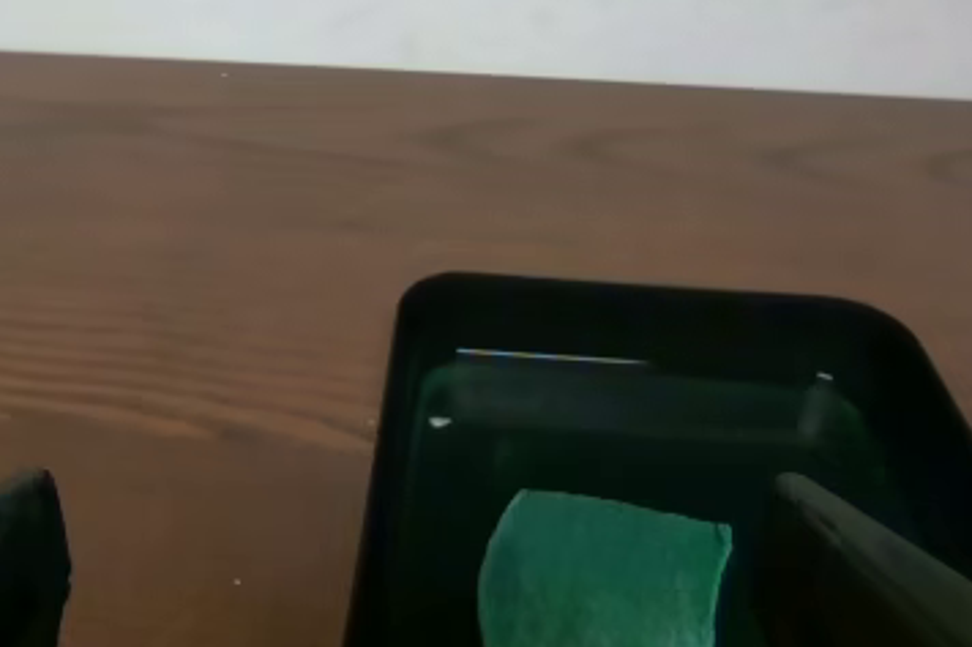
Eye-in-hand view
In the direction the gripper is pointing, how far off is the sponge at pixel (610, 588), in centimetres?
Still 9.3 centimeters.
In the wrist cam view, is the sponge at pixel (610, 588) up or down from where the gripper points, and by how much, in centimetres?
Jog 12.0 centimeters down.
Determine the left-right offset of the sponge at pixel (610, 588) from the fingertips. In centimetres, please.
Maybe 5.2 centimeters to the right.
